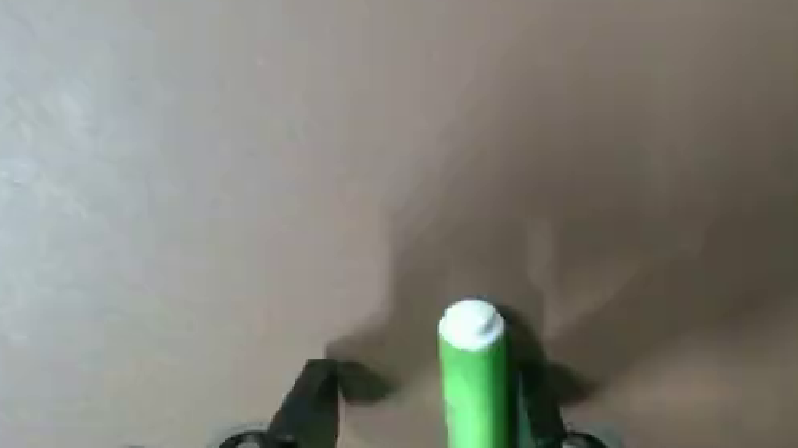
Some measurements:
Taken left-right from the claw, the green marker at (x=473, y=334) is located 0.4 in to the right.
